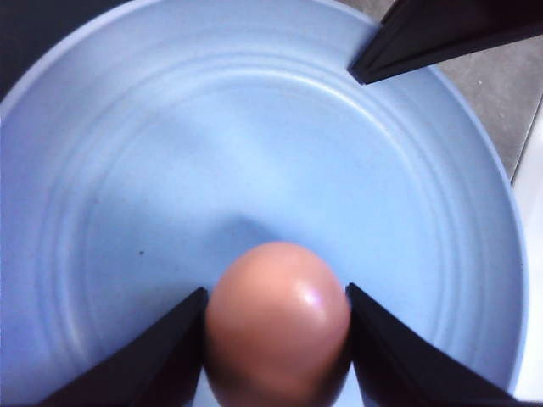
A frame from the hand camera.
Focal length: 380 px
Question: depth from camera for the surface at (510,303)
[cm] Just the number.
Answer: 16.8

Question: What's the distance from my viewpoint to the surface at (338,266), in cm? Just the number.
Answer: 17.2

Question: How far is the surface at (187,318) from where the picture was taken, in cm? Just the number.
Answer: 10.2

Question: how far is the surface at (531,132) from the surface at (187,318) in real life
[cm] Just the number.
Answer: 30.2

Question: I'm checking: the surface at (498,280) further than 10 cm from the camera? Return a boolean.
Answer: true

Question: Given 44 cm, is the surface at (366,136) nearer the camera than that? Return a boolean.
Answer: true

